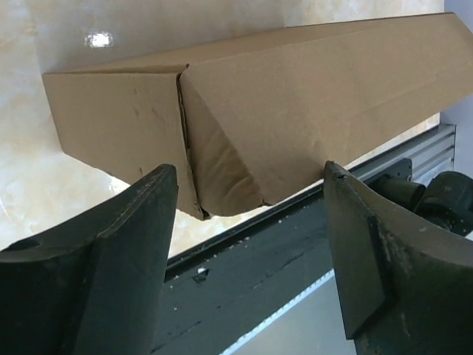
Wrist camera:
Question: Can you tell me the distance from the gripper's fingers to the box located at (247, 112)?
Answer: I'd put it at 23 mm.

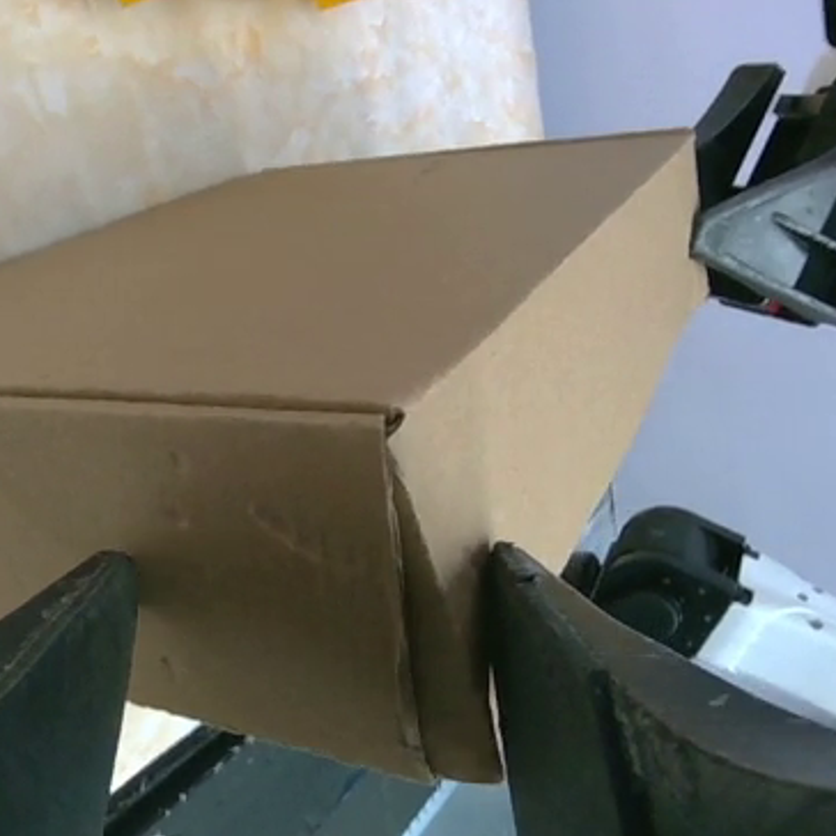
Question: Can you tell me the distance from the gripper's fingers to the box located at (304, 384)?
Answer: I'd put it at 39 mm.

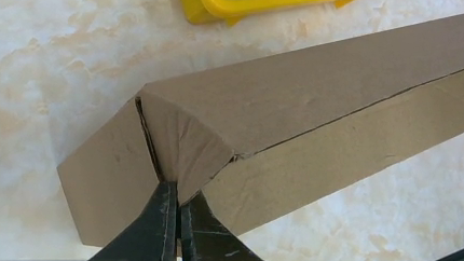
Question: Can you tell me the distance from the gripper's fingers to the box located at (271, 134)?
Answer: I'd put it at 38 mm.

